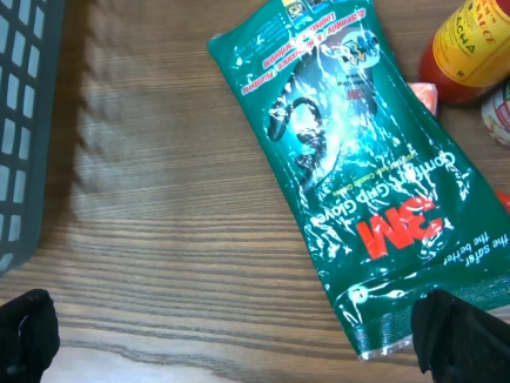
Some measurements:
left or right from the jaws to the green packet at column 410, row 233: right
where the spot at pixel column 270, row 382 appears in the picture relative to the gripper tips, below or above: below
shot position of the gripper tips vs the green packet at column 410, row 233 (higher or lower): lower
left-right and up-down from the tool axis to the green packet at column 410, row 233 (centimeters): right 12, then down 8
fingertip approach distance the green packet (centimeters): 15
